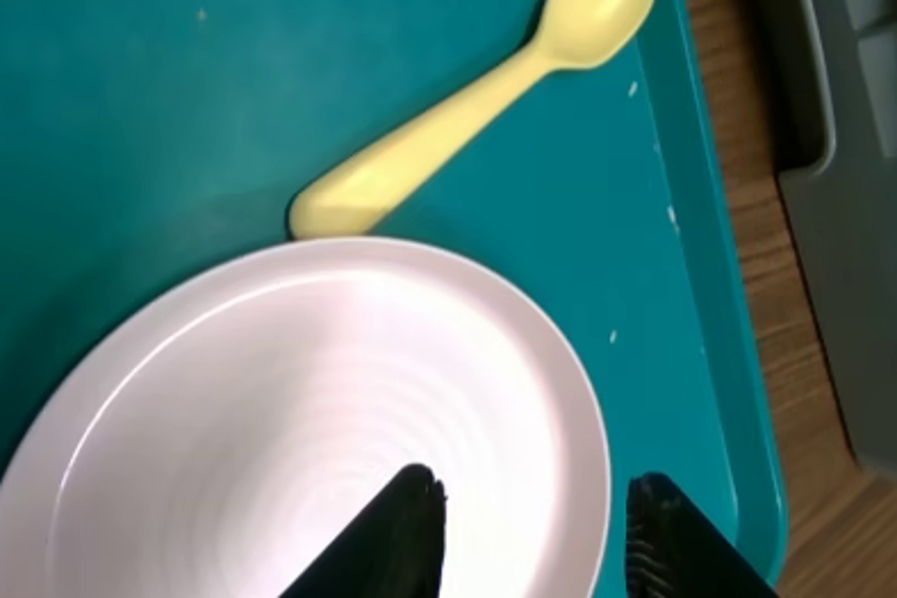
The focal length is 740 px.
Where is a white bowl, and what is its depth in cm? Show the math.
Position in the image: (344, 360)
Endpoints: (22, 444), (605, 441)
Apparent size = √((605 - 22)² + (444 - 441)²) = 583 px
Physical size ≈ 17.5 cm
Distance = focal length · physical size / apparent size = 740 · 17.5 / 583 = 22.2 cm
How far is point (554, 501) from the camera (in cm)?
27.2
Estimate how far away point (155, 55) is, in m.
0.211
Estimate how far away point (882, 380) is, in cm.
33.3
